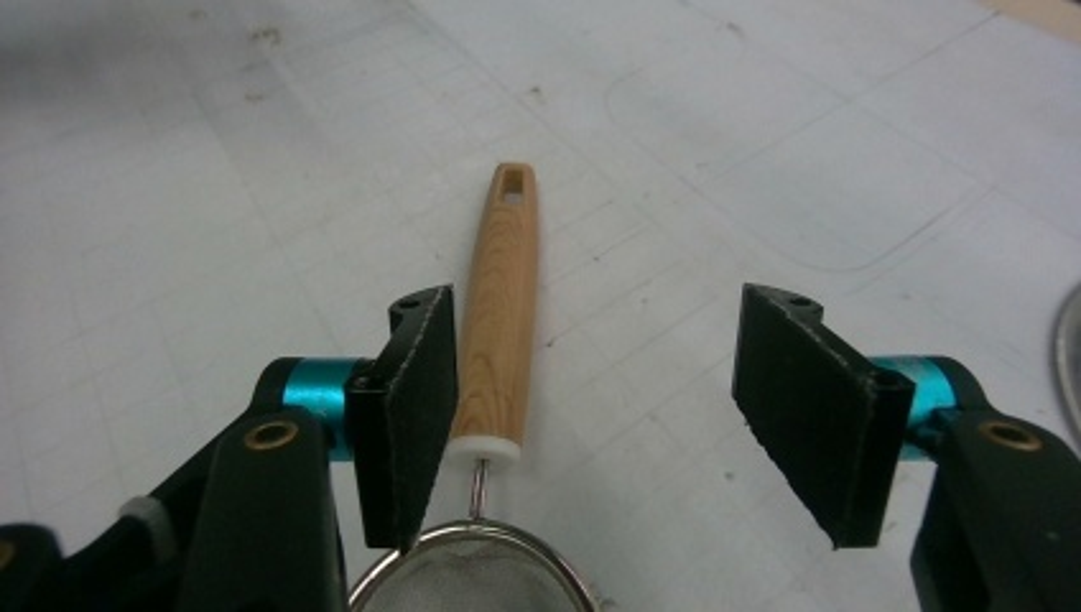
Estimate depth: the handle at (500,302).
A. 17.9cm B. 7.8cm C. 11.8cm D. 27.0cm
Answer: A. 17.9cm
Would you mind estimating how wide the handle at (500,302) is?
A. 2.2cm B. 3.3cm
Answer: A. 2.2cm
